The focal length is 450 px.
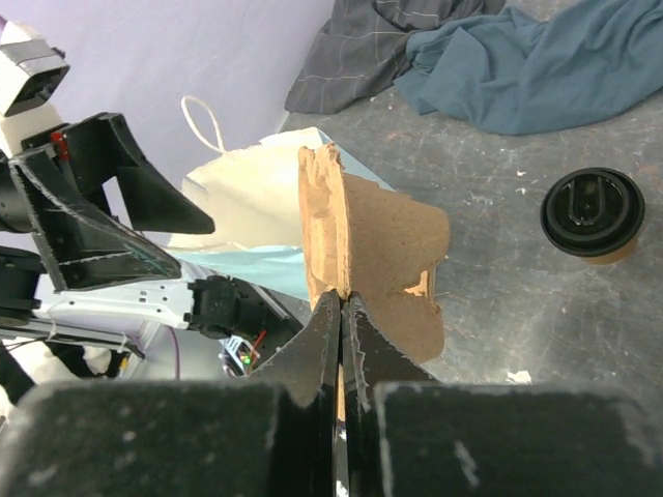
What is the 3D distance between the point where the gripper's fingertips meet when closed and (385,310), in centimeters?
2.7

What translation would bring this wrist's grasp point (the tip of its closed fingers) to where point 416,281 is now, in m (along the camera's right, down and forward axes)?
(0.031, -0.004, 0.028)

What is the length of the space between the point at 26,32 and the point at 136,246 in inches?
5.93

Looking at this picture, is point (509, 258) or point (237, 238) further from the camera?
point (509, 258)

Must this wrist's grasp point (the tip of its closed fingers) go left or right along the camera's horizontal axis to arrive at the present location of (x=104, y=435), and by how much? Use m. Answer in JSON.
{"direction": "left", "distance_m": 0.020}

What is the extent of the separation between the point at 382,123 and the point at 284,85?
1.044 feet

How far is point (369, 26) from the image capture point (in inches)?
30.61

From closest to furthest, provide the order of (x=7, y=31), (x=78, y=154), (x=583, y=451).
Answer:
(x=583, y=451) → (x=7, y=31) → (x=78, y=154)

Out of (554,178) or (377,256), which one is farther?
(554,178)

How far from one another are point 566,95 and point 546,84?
0.027 m

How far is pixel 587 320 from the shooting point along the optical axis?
470 millimetres

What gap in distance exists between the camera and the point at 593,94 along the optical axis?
1.700ft

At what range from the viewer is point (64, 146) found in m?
0.326

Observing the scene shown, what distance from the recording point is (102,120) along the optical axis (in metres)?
0.355

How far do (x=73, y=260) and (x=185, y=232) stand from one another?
9.4 centimetres

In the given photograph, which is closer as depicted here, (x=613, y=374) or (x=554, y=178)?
(x=613, y=374)

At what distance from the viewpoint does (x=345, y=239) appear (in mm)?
140

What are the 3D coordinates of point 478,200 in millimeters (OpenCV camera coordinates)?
(197, -65, 594)

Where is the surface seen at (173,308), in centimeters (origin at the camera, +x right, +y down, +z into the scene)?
(-22.4, 8.5, 64.4)

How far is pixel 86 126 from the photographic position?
0.343 m

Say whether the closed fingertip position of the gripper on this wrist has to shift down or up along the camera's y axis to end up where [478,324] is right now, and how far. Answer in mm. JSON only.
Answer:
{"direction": "down", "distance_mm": 76}

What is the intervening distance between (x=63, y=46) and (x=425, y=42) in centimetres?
56.2

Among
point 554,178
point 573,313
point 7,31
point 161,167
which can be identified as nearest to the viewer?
point 7,31

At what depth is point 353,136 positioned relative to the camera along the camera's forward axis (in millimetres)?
776

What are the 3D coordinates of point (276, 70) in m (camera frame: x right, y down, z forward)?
(-0.114, -0.370, 0.935)

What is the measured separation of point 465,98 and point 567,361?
36.8cm

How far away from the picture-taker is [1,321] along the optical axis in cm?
56.4
